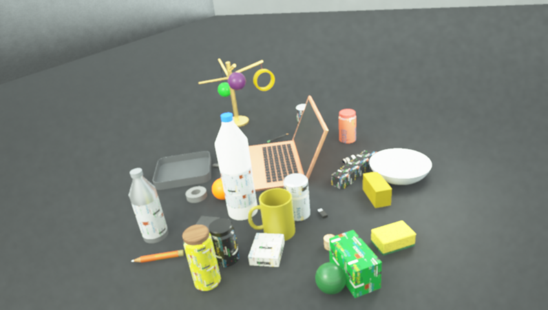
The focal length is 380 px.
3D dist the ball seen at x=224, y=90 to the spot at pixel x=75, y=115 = 3.0 feet
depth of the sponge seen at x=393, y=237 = 3.0 feet
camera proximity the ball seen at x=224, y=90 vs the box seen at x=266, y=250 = the box
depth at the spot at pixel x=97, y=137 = 5.8 feet
